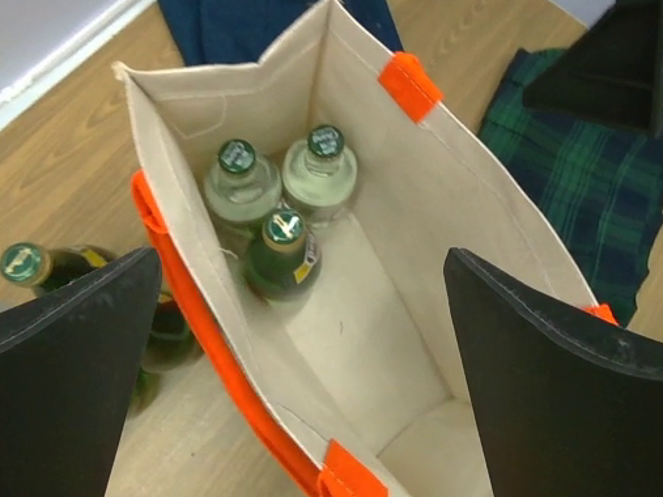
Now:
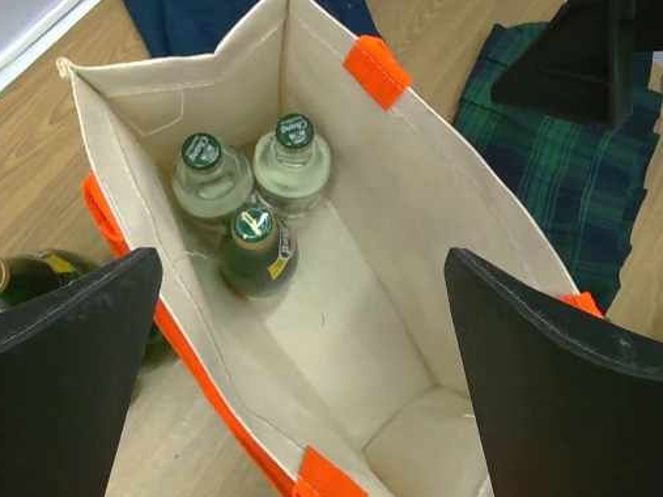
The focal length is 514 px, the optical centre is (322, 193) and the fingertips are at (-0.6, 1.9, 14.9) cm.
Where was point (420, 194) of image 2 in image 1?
[444, 206]
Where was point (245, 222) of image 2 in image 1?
[276, 224]
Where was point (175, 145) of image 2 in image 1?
[210, 150]
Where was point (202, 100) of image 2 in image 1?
[241, 107]
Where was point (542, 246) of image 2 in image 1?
[563, 259]
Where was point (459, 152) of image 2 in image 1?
[485, 165]
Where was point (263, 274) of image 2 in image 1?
[288, 277]
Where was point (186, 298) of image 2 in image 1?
[221, 291]
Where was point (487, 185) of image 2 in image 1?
[511, 197]
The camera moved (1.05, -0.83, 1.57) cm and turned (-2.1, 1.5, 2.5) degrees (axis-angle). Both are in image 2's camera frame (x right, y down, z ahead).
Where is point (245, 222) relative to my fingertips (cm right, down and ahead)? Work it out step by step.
Same point in image 1: (276, 224)
Lens distortion: small, but the shift is too small to rely on once the turn is undone
Estimated depth ≈ 32.3 cm
Right of the camera = (x − centre x) × depth / focal length = (245 − 322) × 32.3 / 514 = -4.8 cm
Down from the camera = (y − centre y) × depth / focal length = (222 − 193) × 32.3 / 514 = 1.8 cm
Offset = (right, down, depth) − fingertips = (-4.8, 1.8, 32.3) − (-0.6, 1.9, 14.9) = (-4.2, -0.1, 17.4) cm
Between the fingers? no
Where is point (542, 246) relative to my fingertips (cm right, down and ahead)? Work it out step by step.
Same point in image 1: (563, 259)
Lens distortion: small
Without the rotation = (563, 259) rotated by (2.1, -1.5, -2.5) degrees = (548, 229)
Shift in y = 229 − 246 = -17 px
Pixels from centre = 229 − 193 = 36 px
Depth = (focal length × move down − pixels from centre × move ahead) / shift = (514 × (-0.83) − 36 × 1.57) / (-17) = (-426.62 − 56.52) / (-17) = -483.14 / (-17) = 28.4 cm
Right of the camera = (x − centre x) × depth / focal length = (542 − 322) × 28.4 / 514 = 12.2 cm
Down from the camera = (y − centre y) × depth / focal length = (246 − 193) × 28.4 / 514 = 2.9 cm
Offset = (right, down, depth) − fingertips = (12.2, 2.9, 28.4) − (-0.6, 1.9, 14.9) = (12.8, 1.0, 13.5) cm
Between the fingers? no
